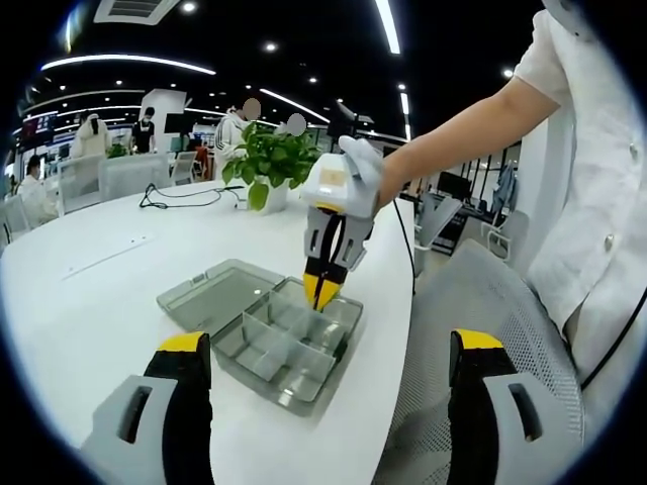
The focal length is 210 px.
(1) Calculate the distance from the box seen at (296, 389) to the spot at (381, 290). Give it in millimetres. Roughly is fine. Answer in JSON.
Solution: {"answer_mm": 259}
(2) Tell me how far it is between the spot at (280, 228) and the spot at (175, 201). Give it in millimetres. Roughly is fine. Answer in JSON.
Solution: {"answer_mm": 492}
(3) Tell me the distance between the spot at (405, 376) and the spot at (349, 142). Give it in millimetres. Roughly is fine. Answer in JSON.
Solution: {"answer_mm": 280}
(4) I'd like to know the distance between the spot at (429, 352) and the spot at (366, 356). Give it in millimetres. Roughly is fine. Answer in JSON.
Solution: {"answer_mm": 90}
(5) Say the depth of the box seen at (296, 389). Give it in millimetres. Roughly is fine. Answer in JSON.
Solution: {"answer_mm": 180}
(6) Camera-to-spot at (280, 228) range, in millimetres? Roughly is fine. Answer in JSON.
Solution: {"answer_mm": 594}
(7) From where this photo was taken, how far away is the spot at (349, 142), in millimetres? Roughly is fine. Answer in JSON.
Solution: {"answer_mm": 180}
